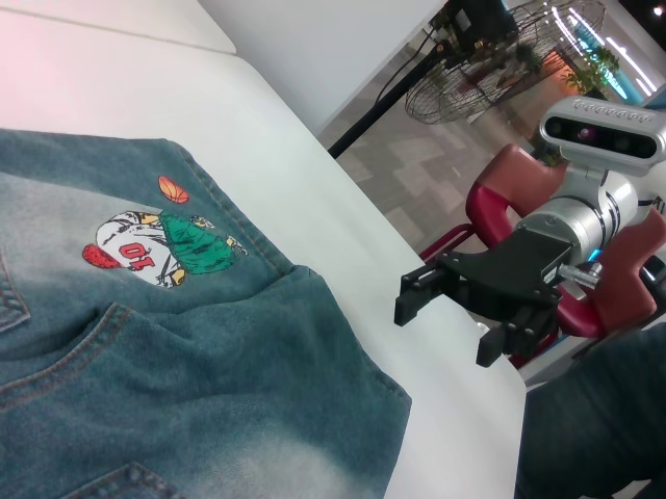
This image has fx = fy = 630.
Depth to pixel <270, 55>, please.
91.5 cm.

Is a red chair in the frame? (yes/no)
Yes.

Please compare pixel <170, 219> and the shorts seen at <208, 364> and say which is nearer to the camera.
The shorts seen at <208, 364>.

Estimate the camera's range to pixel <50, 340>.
29.0 cm.

